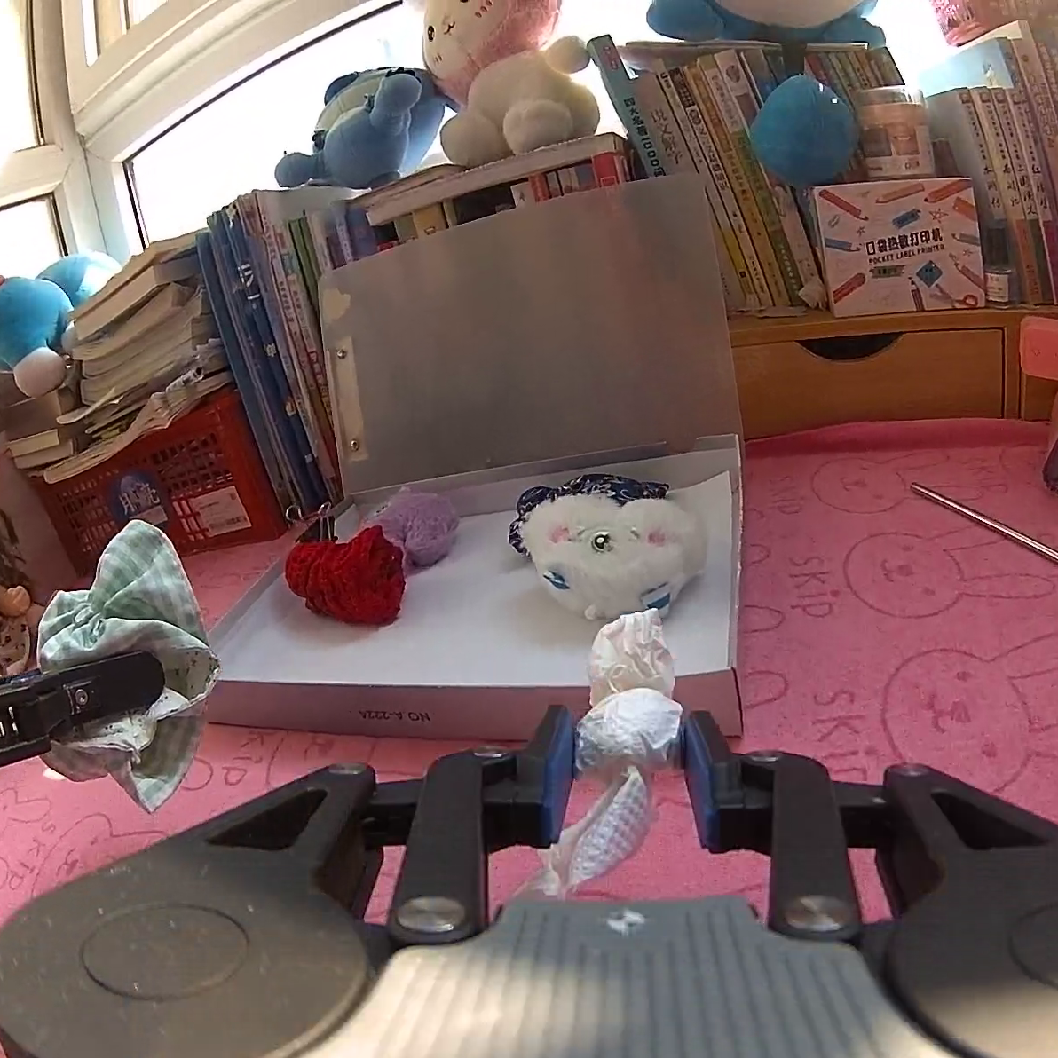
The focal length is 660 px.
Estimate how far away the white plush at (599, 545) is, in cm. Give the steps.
True size ≈ 9.3 cm
Edge pixels: (522, 556), (705, 532)
Apparent size = sqrt((705 - 522)^2 + (556 - 532)^2) = 185 px
Distance from the camera = focal length * true size / apparent size = 660 * 9.3 / 185 = 33.2 cm
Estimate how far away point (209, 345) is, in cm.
44.7
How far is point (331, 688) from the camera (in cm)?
26.7
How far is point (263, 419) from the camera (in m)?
0.498
